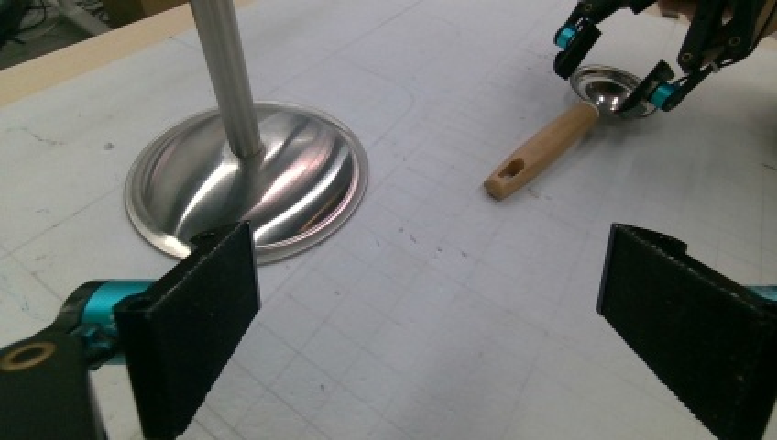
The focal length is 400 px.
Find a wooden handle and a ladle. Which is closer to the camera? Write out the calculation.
Wooden handle: at (536, 154), depth: about 26.4 cm
Ladle: at (603, 85), depth: about 33.9 cm
Comparison: 26.4 < 33.9
Closer: wooden handle
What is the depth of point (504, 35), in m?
0.409
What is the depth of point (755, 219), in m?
0.265
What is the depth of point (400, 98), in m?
0.323
